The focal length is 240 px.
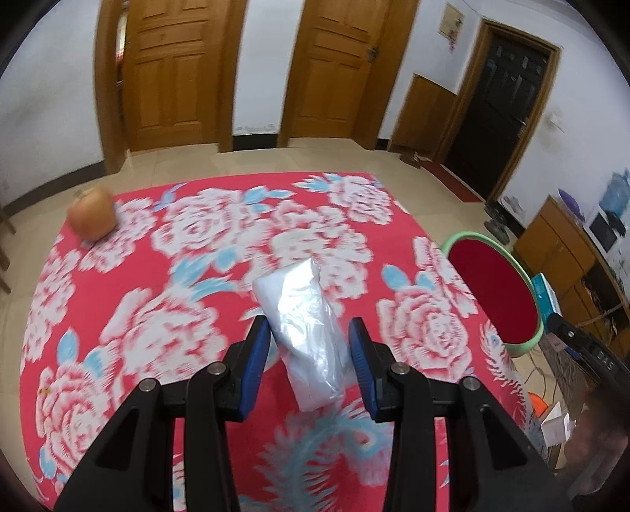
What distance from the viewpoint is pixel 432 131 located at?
2139mm

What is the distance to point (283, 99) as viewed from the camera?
143.9 centimetres

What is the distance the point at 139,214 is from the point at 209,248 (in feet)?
0.426

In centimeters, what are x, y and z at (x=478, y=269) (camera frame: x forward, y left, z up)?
(42.2, -34.9, -1.9)

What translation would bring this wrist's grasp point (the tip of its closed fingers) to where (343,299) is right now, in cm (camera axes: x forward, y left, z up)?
(10.0, -3.0, -0.2)

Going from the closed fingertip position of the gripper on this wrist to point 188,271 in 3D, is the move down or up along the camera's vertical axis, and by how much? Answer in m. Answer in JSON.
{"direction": "up", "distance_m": 0.024}

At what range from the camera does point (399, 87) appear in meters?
1.656

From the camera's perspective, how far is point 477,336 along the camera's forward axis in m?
0.224

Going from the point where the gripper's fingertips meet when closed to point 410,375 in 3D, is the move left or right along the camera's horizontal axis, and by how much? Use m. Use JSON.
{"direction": "right", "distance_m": 0.034}

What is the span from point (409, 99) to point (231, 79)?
1.581 meters

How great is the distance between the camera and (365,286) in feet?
0.810

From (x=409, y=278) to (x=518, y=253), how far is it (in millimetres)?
1834

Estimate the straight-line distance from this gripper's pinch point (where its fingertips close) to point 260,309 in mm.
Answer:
87

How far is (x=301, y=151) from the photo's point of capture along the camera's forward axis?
1.761m

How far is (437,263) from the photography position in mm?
296

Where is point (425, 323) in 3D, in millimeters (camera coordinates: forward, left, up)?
(226, -117, -65)

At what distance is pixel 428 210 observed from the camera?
5.029 feet

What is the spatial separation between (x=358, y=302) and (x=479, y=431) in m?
0.189

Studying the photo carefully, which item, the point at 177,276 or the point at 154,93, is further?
the point at 154,93

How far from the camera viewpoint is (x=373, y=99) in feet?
5.917

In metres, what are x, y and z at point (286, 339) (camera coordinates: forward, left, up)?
(0.104, 0.012, -0.035)

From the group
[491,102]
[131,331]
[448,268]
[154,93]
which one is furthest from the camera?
[491,102]

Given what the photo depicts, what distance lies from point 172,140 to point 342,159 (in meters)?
1.375

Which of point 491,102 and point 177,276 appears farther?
point 491,102

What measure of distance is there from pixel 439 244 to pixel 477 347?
3.999 ft

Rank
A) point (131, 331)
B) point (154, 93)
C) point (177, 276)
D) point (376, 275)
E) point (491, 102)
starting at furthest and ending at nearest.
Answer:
point (491, 102) → point (154, 93) → point (376, 275) → point (177, 276) → point (131, 331)

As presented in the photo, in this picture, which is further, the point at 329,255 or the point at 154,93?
the point at 154,93
